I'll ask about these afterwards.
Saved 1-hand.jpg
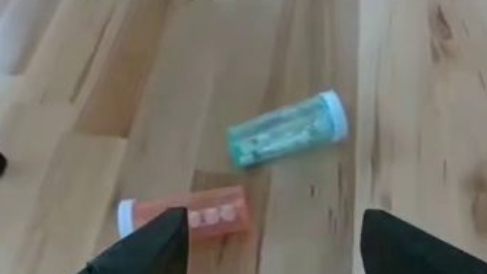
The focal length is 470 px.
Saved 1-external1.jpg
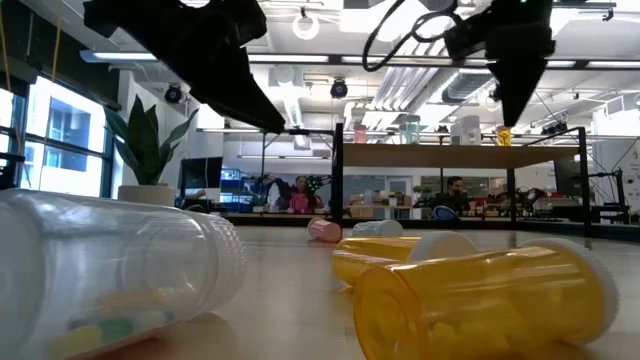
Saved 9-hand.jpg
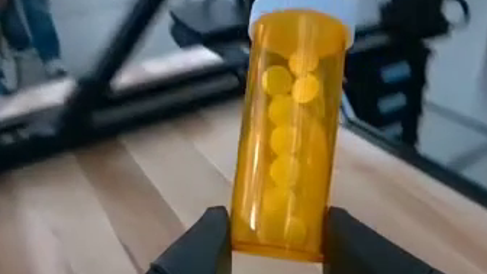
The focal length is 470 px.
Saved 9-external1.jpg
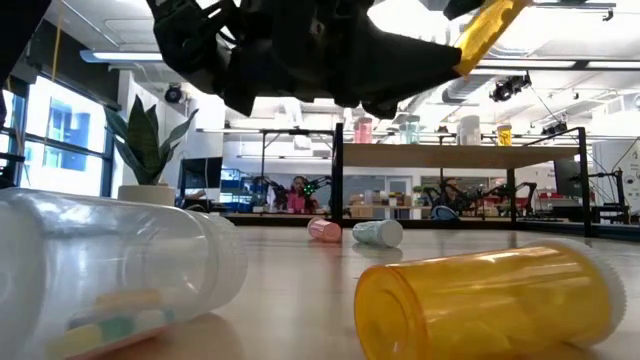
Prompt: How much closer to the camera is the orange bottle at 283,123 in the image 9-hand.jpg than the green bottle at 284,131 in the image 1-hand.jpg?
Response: 149 mm

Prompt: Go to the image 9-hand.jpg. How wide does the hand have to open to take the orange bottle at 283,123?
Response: approximately 21 mm

